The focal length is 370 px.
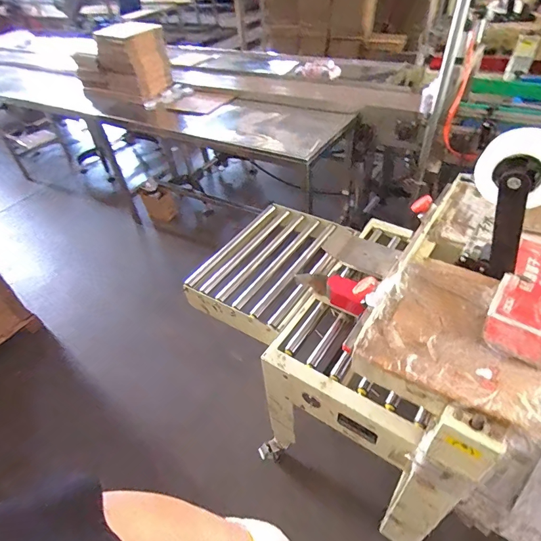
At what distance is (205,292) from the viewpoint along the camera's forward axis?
1.210m

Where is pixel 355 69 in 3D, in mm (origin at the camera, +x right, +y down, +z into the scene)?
(466, -1103, 2039)

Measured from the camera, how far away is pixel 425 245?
3.064 ft

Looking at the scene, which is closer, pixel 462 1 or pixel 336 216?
pixel 462 1

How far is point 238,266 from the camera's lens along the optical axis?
1296 millimetres

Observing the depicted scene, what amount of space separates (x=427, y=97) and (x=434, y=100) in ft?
0.169

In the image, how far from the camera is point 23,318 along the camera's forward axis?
175.6cm

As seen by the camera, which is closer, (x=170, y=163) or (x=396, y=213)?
(x=396, y=213)

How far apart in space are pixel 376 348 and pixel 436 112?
3.593 ft

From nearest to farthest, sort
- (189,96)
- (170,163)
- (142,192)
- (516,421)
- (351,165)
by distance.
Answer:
(516,421) < (351,165) < (189,96) < (142,192) < (170,163)

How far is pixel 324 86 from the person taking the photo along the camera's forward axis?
2009 millimetres

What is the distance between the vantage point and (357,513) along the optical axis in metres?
1.366

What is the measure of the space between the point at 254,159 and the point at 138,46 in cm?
103.1

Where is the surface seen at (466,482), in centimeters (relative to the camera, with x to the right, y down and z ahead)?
(36.9, 39.8, 70.0)

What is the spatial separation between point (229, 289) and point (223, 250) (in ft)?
0.629

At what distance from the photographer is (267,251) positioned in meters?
1.341

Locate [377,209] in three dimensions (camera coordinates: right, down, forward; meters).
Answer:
(0.638, -0.365, 2.211)

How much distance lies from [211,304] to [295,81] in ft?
4.798

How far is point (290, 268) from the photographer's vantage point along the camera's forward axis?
1257mm

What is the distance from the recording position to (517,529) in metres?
0.737

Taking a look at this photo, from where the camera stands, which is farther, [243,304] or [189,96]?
[189,96]

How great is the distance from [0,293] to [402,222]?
2.032 m

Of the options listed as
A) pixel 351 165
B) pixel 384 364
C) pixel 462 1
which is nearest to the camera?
pixel 384 364
